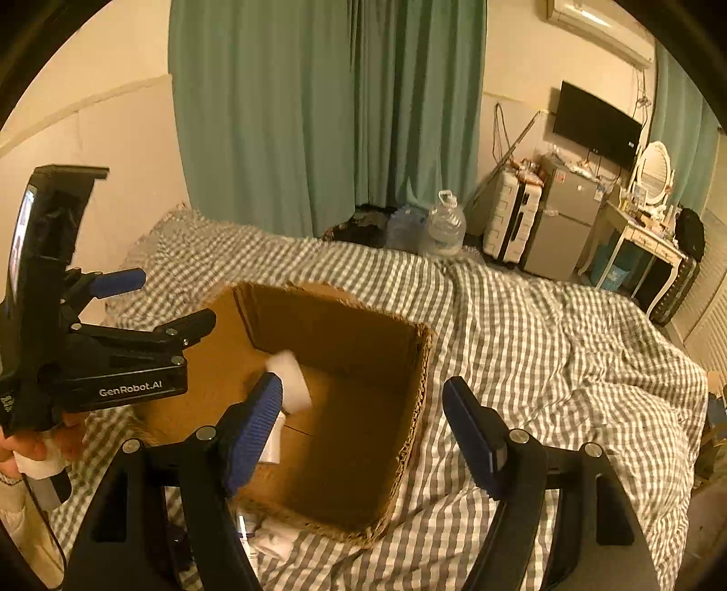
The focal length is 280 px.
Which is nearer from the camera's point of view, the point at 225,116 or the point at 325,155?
the point at 225,116

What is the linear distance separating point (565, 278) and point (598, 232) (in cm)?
49.5

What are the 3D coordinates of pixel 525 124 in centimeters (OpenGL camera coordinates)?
(113.6, 127.4, -142.2)

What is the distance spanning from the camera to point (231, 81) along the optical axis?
0.748 metres

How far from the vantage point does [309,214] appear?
5.309 feet

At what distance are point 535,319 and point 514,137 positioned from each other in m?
1.788

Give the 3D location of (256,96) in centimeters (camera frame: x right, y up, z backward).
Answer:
(-46.3, 90.0, -89.5)

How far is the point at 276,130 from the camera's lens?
1.103 meters

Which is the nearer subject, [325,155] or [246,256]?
[246,256]

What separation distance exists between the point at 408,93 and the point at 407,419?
2.132 metres

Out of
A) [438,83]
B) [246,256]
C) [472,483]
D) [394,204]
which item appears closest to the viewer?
[472,483]

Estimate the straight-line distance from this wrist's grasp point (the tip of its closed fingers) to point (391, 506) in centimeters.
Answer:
12.1

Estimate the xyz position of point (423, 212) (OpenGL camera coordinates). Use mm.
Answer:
(407, 634, -1825)

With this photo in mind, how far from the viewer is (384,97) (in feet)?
5.509

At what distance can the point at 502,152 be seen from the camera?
162.7cm

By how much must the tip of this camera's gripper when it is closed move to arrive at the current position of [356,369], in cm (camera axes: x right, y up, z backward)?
(-1.1, -5.2, -25.3)

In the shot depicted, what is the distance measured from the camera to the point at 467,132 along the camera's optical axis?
1.619 m

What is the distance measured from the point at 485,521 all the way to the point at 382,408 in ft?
0.693

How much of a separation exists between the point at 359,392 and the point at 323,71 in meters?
1.712

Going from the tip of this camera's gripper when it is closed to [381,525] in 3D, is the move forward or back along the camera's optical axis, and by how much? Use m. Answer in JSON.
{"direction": "forward", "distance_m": 0.027}

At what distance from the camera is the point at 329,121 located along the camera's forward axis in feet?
4.876

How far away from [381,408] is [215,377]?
0.788 feet

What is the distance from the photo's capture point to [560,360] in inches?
15.90

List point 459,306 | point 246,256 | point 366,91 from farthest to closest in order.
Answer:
1. point 366,91
2. point 246,256
3. point 459,306

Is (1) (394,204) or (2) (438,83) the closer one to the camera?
(2) (438,83)

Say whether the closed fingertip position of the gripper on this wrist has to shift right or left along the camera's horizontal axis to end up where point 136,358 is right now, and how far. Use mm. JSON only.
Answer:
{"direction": "left", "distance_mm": 110}

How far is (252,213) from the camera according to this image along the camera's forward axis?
1.191 metres
